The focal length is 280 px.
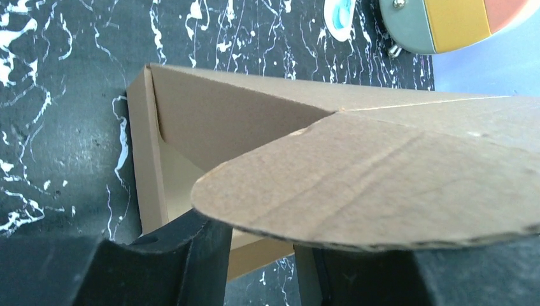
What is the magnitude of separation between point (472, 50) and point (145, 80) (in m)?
0.821

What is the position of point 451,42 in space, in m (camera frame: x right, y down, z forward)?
(0.329, -0.200, 0.480)

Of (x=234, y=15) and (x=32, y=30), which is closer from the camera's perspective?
(x=32, y=30)

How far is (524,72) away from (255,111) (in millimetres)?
786

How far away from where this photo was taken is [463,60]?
2.343 feet

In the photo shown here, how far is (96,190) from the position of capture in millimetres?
237

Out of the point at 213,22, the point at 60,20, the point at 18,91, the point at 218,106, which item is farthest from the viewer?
the point at 213,22

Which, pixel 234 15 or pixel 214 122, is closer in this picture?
pixel 214 122

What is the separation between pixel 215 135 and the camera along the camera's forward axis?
0.551 feet

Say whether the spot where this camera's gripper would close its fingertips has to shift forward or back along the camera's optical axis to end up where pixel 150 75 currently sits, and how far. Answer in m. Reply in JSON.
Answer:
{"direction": "forward", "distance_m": 0.069}

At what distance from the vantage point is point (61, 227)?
0.721 feet

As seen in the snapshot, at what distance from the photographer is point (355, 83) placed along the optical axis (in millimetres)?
499

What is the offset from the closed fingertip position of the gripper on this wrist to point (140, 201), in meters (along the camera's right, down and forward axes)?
(-0.111, 0.023, 0.099)

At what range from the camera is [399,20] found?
1.728ft

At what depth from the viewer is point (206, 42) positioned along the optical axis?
317 mm

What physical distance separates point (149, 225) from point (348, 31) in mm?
460

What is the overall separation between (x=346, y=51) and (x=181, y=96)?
0.391 m

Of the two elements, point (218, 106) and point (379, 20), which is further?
point (379, 20)

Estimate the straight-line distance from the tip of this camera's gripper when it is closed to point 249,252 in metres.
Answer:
0.179

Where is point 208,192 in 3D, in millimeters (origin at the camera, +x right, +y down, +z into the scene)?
(-14, 9, 69)

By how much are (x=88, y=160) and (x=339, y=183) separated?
24.1cm

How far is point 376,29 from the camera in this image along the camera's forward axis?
0.567 m

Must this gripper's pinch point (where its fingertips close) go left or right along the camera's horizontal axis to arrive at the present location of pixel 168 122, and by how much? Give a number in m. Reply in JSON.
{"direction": "left", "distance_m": 0.072}

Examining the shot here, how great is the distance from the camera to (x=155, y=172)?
0.717 ft

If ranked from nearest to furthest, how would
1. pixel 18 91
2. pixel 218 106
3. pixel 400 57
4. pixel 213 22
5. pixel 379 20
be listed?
pixel 218 106 → pixel 18 91 → pixel 213 22 → pixel 379 20 → pixel 400 57

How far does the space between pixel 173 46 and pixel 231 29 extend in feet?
0.278

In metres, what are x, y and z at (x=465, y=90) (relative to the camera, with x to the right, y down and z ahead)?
(0.523, -0.170, 0.709)
